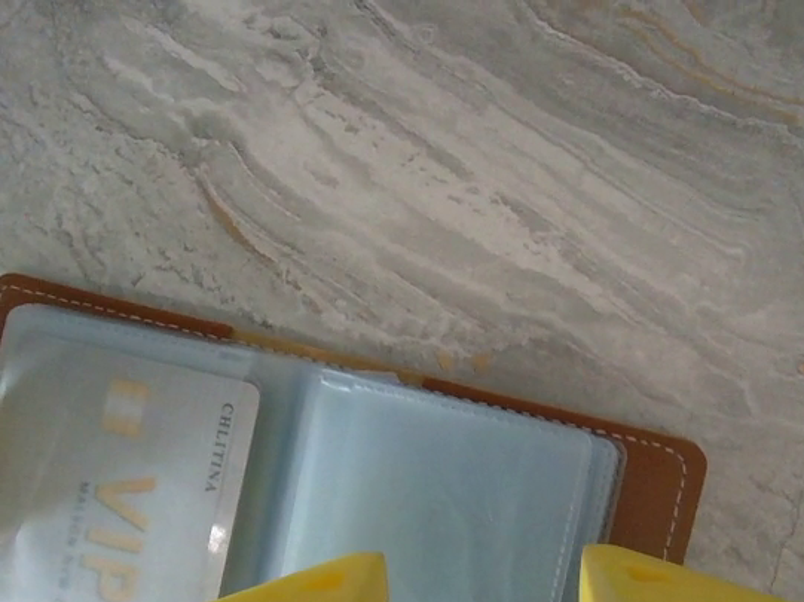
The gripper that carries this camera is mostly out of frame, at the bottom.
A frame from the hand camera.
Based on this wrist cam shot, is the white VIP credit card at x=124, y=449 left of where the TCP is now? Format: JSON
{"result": true}
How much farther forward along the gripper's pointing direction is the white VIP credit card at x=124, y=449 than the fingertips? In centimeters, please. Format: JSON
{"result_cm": 3.0}
